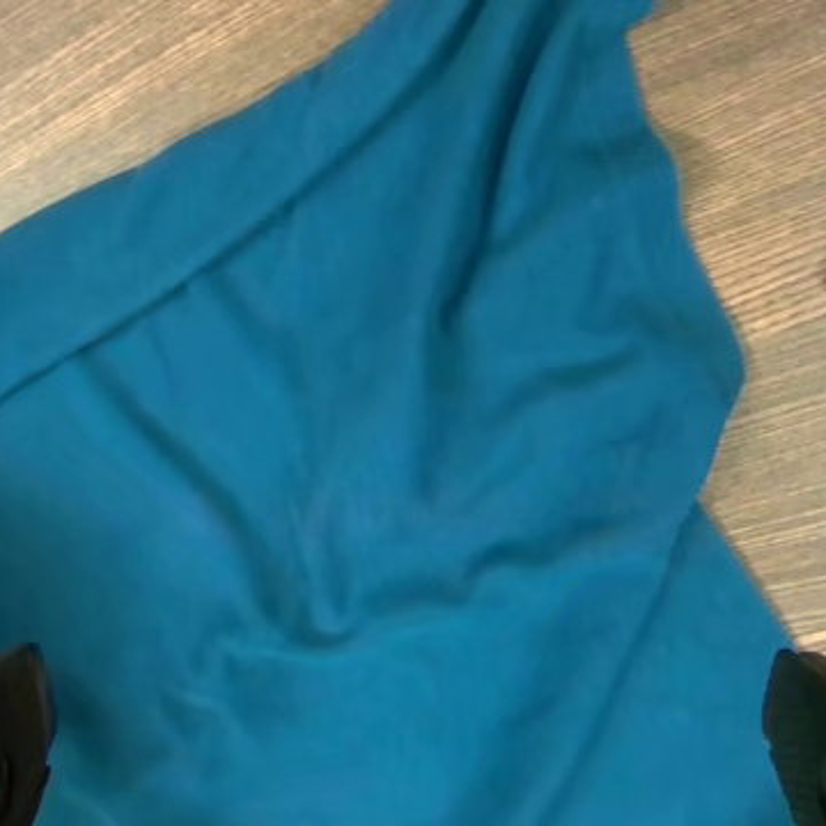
- the blue fabric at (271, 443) horizontal side vs hand: left
- remaining end effector advance to the blue fabric: 9.2 inches
